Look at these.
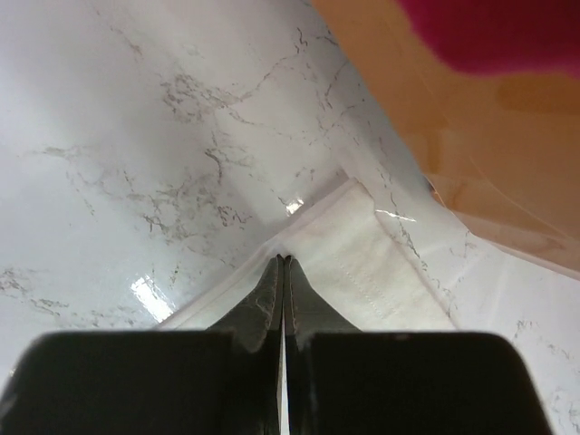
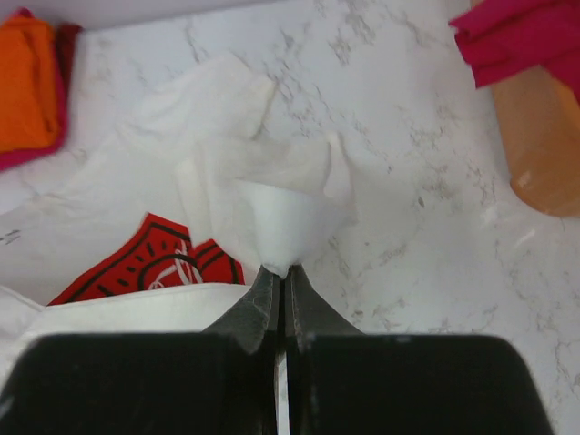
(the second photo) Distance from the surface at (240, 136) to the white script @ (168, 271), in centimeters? ~20.8 centimetres
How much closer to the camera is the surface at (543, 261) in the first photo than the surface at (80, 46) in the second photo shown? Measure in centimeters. 52.0 centimetres
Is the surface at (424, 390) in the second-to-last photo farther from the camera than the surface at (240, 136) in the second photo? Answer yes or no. no
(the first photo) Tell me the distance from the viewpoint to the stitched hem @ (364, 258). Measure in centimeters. ~15.9 centimetres
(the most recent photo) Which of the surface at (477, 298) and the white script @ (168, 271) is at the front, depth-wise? the surface at (477, 298)
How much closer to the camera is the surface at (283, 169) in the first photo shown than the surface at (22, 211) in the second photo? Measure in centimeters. 39.7 centimetres
